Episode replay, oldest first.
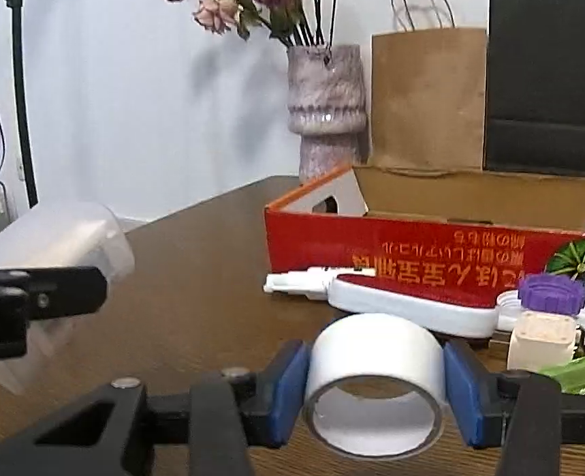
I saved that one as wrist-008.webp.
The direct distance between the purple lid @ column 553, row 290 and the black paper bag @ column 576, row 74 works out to 0.40 m.
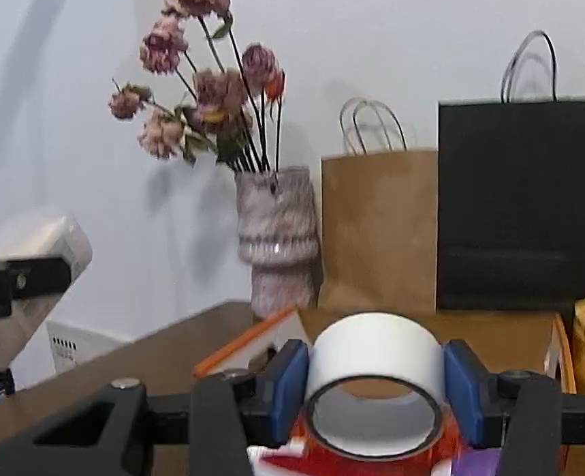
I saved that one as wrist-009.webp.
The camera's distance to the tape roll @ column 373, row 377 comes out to 0.13 m.
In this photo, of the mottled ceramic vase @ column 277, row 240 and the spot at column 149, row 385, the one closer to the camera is the spot at column 149, row 385.
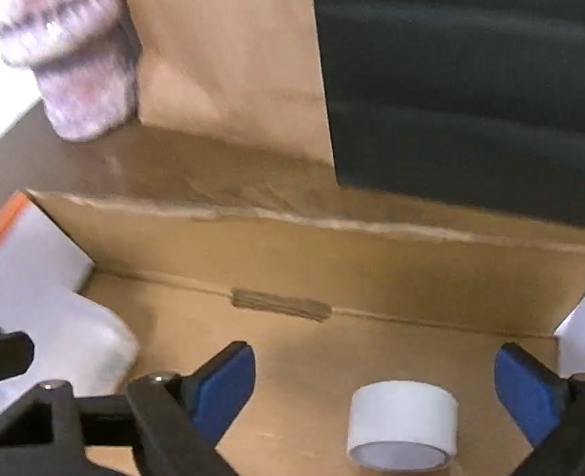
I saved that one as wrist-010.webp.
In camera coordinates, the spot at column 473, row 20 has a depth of 0.22 m.
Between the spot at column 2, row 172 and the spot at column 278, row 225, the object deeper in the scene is the spot at column 2, row 172.
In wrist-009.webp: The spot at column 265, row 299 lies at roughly 0.84 m from the camera.
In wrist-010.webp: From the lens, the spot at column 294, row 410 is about 0.24 m away.
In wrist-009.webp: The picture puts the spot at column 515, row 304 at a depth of 0.62 m.
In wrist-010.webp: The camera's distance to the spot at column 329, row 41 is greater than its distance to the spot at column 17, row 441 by 0.20 m.
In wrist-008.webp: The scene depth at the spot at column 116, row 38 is 1.19 m.
